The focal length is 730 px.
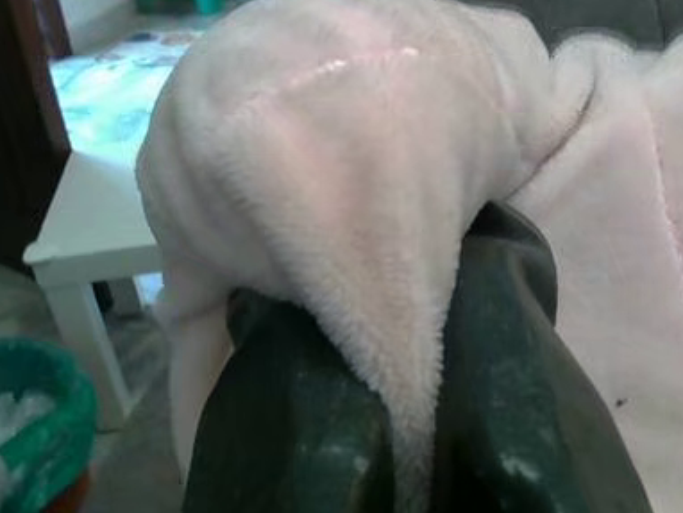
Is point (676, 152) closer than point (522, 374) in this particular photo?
No

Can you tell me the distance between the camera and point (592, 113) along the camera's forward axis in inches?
4.42

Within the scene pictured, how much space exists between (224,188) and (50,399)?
0.927 meters

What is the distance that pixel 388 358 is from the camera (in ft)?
0.196

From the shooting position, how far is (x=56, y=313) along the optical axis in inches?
38.96

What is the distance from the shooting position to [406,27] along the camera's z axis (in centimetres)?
7.2

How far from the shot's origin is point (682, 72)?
0.392ft

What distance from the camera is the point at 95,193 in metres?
1.048

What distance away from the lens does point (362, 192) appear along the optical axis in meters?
0.062

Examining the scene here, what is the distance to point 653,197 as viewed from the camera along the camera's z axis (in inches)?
4.32

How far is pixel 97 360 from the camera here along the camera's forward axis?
3.414ft

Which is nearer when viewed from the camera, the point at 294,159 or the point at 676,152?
the point at 294,159

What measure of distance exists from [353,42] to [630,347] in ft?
0.204

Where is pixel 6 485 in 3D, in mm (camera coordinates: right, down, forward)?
(-291, 197, 636)

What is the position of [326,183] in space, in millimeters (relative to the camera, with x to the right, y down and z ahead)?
(-1, -6, 62)

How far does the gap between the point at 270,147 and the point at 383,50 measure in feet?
0.051

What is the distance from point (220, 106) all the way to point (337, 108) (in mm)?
11

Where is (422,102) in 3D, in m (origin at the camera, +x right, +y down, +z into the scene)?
(0.008, -0.015, 0.067)

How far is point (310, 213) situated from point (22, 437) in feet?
2.774

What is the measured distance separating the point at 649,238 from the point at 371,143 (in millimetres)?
63
